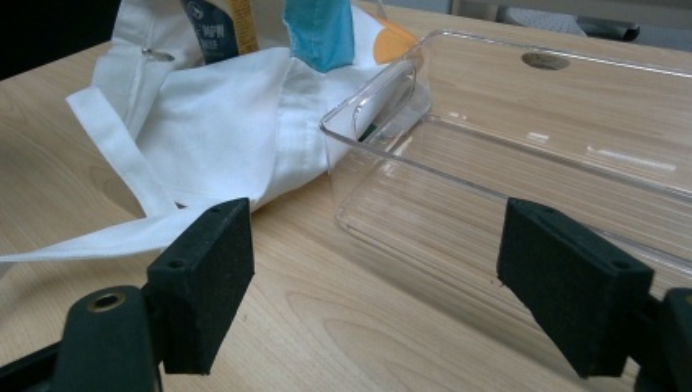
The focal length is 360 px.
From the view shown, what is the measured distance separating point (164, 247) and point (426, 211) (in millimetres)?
168

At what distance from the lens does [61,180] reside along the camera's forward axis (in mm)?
297

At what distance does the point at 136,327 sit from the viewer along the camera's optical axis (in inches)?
2.17

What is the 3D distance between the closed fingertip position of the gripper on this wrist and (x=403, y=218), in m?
0.134

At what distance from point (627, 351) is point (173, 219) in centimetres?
21.4

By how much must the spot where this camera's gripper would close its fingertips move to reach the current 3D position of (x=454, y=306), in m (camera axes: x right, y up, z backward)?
(0.052, -0.055, -0.084)

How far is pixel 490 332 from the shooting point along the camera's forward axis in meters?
0.185

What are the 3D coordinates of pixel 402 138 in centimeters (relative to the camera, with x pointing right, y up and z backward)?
(4.9, 4.9, -30.4)

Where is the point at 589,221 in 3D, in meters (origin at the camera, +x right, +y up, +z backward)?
(0.161, -0.017, -0.232)

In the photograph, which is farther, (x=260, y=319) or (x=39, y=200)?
(x=39, y=200)

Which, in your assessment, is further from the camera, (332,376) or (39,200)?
(39,200)

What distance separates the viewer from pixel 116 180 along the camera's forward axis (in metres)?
0.292

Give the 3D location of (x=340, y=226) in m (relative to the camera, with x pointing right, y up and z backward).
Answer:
(-0.003, -0.021, -0.243)

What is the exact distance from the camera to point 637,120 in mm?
303

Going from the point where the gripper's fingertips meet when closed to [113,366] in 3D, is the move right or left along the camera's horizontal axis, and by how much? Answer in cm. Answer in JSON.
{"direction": "left", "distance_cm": 4.1}

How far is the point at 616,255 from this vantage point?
69 millimetres

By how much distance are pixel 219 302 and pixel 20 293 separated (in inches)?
9.00

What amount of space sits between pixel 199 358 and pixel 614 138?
34.4 cm

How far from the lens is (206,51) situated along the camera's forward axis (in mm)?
308

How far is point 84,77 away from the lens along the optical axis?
439 millimetres

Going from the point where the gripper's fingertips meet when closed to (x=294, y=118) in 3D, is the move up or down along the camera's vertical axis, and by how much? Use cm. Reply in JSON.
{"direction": "up", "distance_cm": 6.0}

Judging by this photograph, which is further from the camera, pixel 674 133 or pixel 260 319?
pixel 674 133

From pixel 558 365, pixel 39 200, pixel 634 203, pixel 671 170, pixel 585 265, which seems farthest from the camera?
pixel 39 200

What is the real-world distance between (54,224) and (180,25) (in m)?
0.231

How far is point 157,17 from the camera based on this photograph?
0.359 m

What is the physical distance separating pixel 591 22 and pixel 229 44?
1.979 metres

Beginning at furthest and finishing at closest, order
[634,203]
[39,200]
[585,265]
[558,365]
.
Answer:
[39,200] → [634,203] → [558,365] → [585,265]
